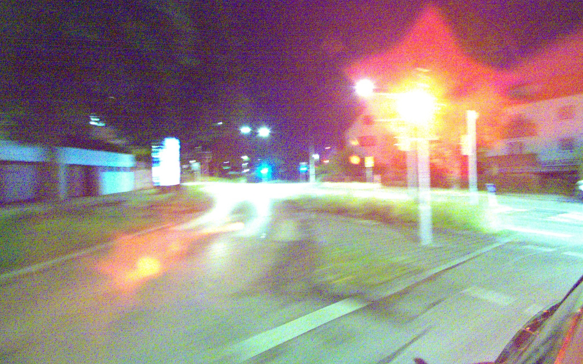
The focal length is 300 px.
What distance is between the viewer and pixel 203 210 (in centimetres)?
1241

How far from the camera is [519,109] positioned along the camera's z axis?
29.9m

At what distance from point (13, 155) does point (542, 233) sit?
78.0 feet

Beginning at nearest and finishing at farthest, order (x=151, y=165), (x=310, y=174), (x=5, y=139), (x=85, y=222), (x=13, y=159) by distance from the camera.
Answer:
(x=85, y=222) → (x=5, y=139) → (x=13, y=159) → (x=151, y=165) → (x=310, y=174)

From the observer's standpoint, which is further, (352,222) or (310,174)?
(310,174)

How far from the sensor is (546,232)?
831cm

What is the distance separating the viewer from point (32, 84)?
22.7 ft

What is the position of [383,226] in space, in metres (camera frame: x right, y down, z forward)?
(2.67, 1.25, 8.87)

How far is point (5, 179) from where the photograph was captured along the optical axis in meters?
19.6

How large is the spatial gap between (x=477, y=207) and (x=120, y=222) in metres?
9.57

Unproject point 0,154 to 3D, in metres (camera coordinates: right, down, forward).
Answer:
(-15.41, -1.40, 15.80)

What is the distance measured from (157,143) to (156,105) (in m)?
8.43

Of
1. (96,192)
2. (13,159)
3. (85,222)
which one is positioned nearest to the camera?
(85,222)

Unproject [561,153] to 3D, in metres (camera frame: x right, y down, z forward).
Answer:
(24.32, -2.45, 27.53)

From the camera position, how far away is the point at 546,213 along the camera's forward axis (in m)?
12.3

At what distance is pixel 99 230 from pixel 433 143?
71.5 feet

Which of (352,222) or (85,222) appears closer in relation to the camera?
(85,222)

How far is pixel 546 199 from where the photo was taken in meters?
18.2

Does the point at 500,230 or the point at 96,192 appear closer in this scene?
the point at 500,230

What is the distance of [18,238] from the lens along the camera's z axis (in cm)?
509

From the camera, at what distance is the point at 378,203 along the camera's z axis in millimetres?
10730

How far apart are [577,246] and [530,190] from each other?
60.5ft

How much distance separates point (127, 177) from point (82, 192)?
392 centimetres
